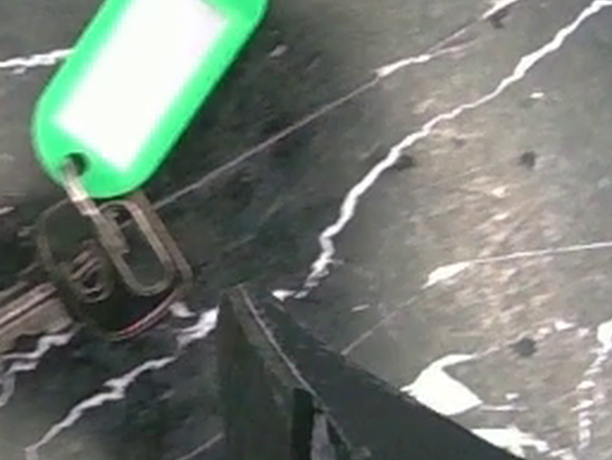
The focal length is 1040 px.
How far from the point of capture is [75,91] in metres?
0.162

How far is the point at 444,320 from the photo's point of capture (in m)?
0.172

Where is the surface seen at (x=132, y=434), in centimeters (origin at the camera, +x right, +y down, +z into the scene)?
(-3.0, 3.5, 17.5)

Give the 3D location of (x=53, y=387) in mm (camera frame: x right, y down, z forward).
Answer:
(-43, 27, 173)

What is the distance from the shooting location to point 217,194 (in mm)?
169

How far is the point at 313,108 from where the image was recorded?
16.7cm

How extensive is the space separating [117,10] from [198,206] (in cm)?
3.4

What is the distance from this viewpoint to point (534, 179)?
0.555 feet

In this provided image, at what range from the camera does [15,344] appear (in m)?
0.172

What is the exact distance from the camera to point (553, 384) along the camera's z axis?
17.4 centimetres

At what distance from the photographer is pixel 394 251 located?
6.71 inches

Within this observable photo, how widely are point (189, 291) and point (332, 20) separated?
0.049 m

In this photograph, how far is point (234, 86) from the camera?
0.166 meters

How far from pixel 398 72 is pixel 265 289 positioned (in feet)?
0.133

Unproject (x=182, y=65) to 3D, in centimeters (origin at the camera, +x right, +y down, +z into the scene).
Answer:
(-2.0, -2.6, 16.2)
